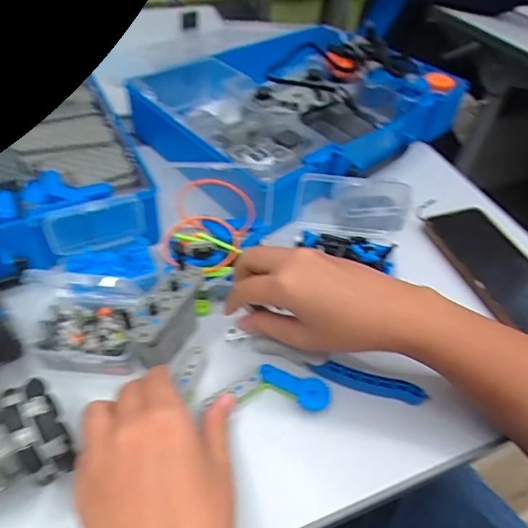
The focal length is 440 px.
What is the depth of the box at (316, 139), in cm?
54.5
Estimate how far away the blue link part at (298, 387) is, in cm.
33.0
